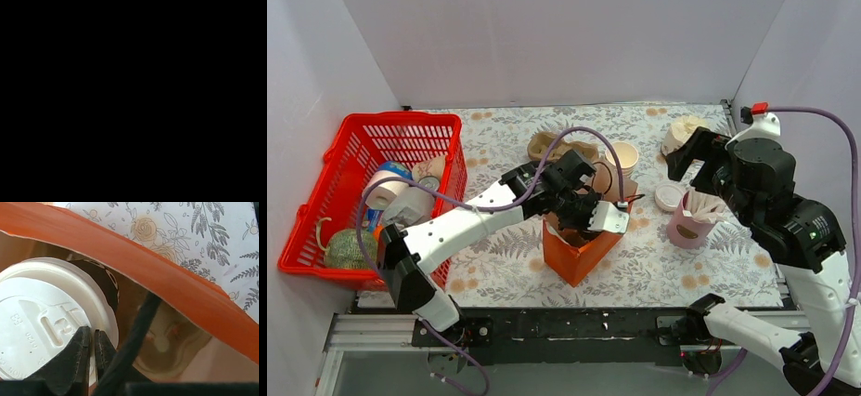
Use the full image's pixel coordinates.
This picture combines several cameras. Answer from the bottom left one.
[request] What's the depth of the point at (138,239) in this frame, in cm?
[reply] 32 cm
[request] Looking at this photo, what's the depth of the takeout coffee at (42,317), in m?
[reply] 0.15 m
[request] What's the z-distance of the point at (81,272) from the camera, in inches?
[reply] 6 in
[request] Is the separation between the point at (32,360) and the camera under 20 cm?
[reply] yes
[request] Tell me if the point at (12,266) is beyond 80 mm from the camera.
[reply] yes
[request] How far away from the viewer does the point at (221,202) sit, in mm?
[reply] 300 mm
